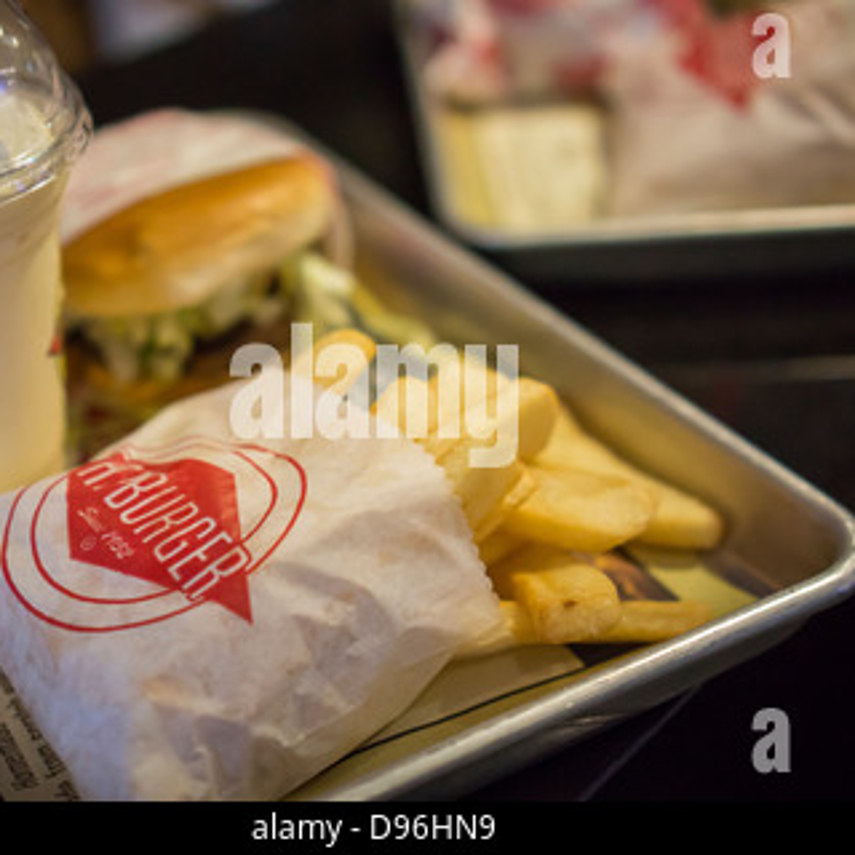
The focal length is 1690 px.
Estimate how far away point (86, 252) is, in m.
0.528
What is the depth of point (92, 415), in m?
0.549
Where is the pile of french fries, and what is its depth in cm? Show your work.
Pixel: (543, 506)
Opposite edges: (346, 329), (688, 629)
Apparent span = √((688 − 346)² + (629 − 329)²) = 455 px
Actual span ≈ 11.6 cm
Depth = focal length × actual span / apparent span = 1690 × 11.6 / 455 = 43.1 cm
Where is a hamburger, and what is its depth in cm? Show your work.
Pixel: (196, 263)
Opposite edges: (68, 364), (324, 161)
Apparent span = √((324 − 68)² + (364 − 161)²) = 327 px
Actual span ≈ 10.7 cm
Depth = focal length × actual span / apparent span = 1690 × 10.7 / 327 = 55.3 cm
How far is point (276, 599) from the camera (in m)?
0.390
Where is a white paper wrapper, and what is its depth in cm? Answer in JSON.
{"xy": [193, 642], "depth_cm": 38.2}
